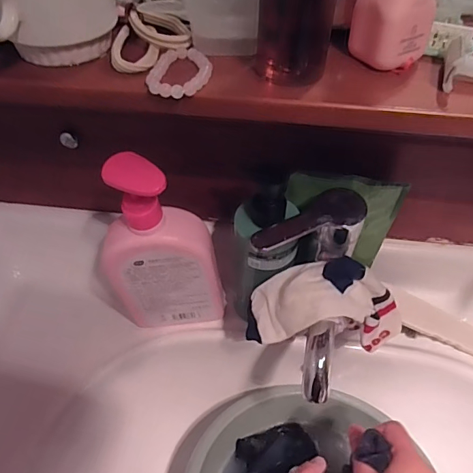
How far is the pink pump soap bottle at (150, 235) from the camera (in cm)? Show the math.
Edges: (128, 151), (168, 326)
Physical size ≈ 16.7 cm
Size in pixels = √((168 − 128)² + (326 − 151)²) = 180 px
Focal length ≈ 440 px
Depth = focal length × physical size ÷ size in pixels = 440 × 16.7 ÷ 180 = 40.8 cm
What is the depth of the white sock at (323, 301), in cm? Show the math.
Edges: (249, 303), (400, 314)
Physical size ≈ 13.3 cm
Size in pixels = √((400 − 249)² + (314 − 303)²) = 151 px
Depth = focal length × physical size ÷ size in pixels = 440 × 13.3 ÷ 151 = 38.8 cm
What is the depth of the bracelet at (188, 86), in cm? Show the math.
Edges: (147, 74), (211, 73)
Physical size ≈ 4.2 cm
Size in pixels = √((211 − 147)² + (74 − 73)²) = 64 px
Depth = focal length × physical size ÷ size in pixels = 440 × 4.2 ÷ 64 = 28.9 cm
